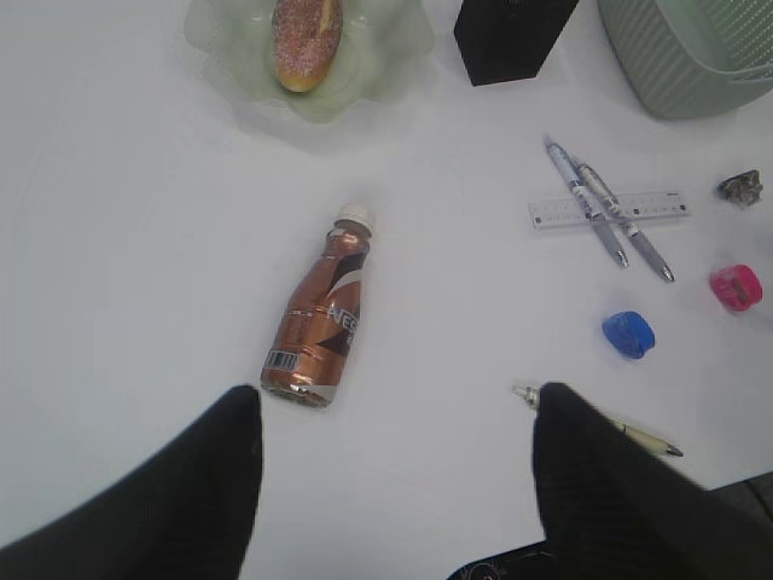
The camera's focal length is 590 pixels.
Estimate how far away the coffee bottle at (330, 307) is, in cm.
45.5
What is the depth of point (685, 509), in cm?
7.5
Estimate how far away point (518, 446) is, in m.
0.484
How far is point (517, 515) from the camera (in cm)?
46.5
